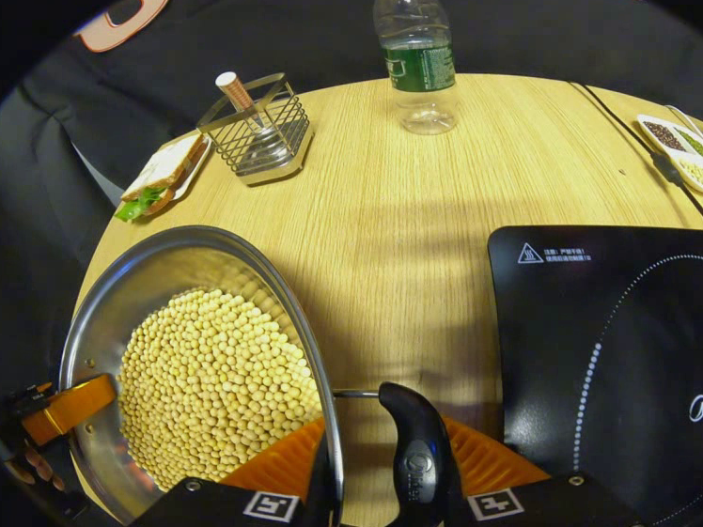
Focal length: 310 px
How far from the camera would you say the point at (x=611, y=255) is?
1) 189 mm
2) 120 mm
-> 2
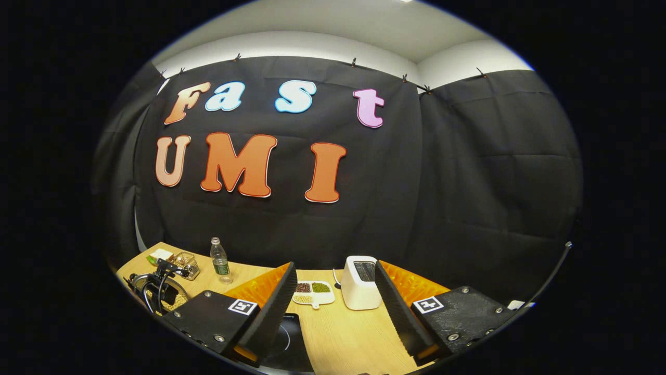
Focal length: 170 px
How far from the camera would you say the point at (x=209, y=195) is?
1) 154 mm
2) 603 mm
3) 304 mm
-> 2
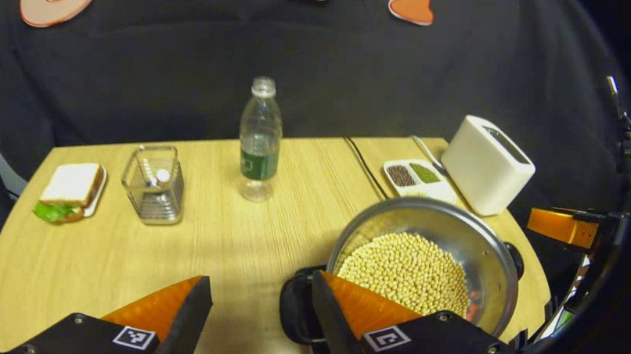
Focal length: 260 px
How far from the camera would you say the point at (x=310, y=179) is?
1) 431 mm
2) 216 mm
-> 1
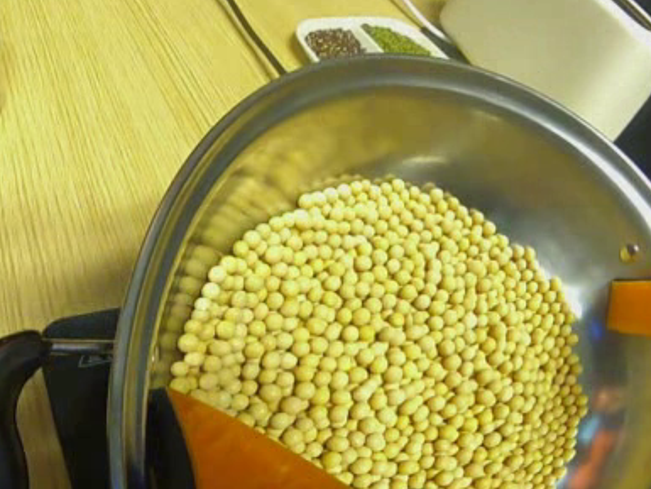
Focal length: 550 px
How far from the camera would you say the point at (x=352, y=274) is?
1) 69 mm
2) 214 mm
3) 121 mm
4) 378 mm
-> 2
